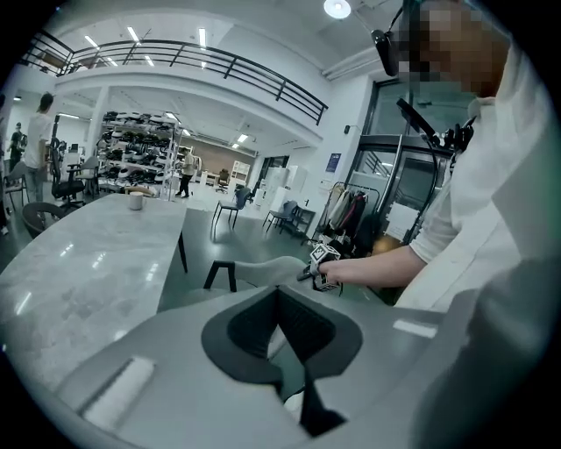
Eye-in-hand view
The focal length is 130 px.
viewer distance to pixel (x=315, y=242) (feet):
8
pixel (x=246, y=181)–pixel (x=284, y=190) distance (feet):
8
direct distance pixel (x=188, y=262)–pixel (x=272, y=247) (feet):
4
camera range to pixel (x=272, y=247) (feet):
7
less depth (pixel (x=284, y=190) vs pixel (x=246, y=181)):
pixel (x=284, y=190)
pixel (x=165, y=186) depth from viewpoint (feet):
7
distance between pixel (x=165, y=186) and pixel (x=315, y=242) (feet):
11
camera-to-pixel (x=188, y=262) distance (feet):
4
